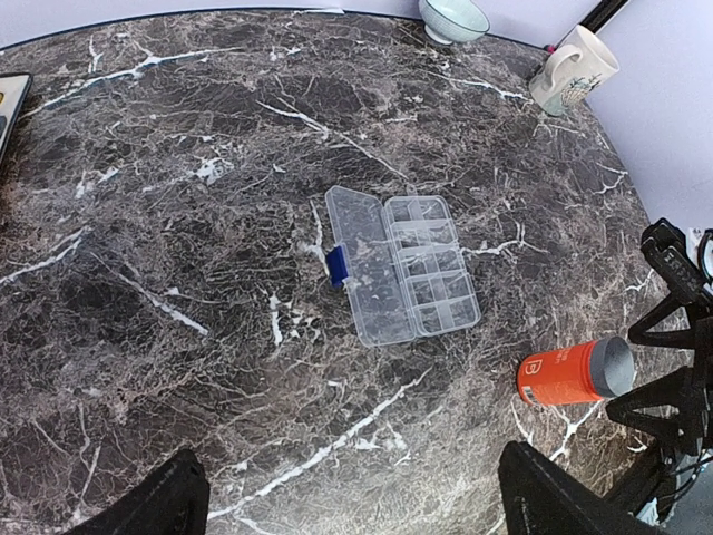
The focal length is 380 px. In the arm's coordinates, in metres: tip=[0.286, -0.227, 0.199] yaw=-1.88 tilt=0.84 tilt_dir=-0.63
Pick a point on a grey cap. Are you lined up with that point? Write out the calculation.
Grey cap: at (613, 359)
Going straight down, the gripper lands at: (268, 432)
Offset right in the image ≈ 0.249 m
Offset up in the image ≈ 0.035 m
Image right, in the arm's axes = (cos(yaw), sin(yaw)) = (cos(-1.88), sin(-1.88)) = (-0.304, -0.953)
Image up, in the arm's axes = (-sin(yaw), cos(yaw)) = (0.953, -0.304)
Move = offset right · image right + offset up · image up = 0.249 · (-0.304, -0.953) + 0.035 · (0.953, -0.304) = (-0.042, -0.248) m
New position = tip + move = (0.286, -0.227) + (-0.042, -0.248) = (0.244, -0.475) m
Length of the move = √((-0.042)² + (-0.248)²) = 0.252 m
Lined up (within 0.02 m)? 0.252 ≥ 0.02, so no
